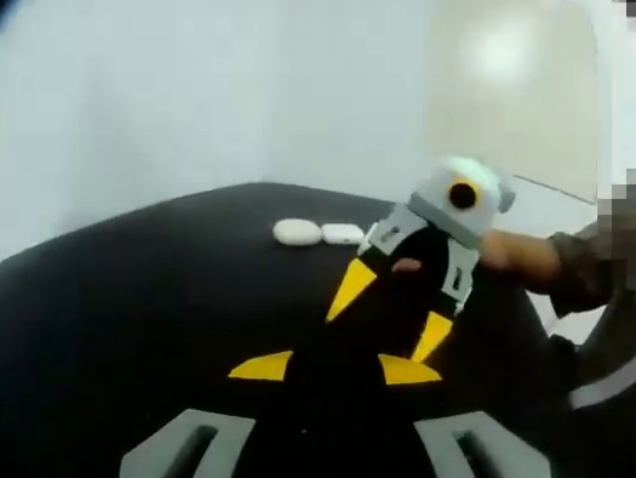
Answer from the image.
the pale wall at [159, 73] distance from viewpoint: 37.5 centimetres
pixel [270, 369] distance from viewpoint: 9.3 centimetres
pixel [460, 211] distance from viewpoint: 18.8 centimetres
